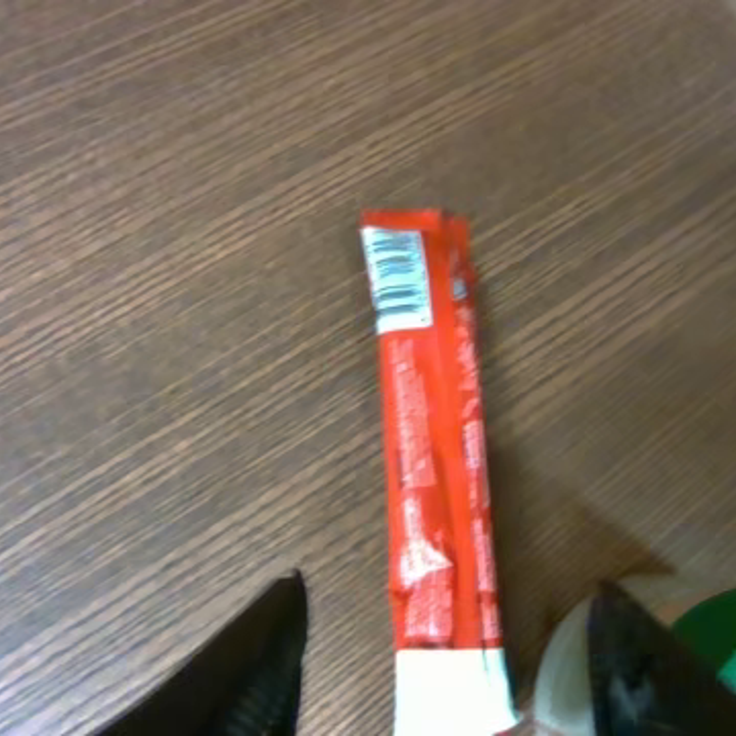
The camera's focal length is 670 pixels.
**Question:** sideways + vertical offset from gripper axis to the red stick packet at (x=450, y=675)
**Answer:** It's 1 millimeter right and 69 millimeters down.

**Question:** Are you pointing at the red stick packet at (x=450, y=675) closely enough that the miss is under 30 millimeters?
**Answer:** No.

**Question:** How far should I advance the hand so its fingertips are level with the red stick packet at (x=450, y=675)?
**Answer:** 47 millimeters more.

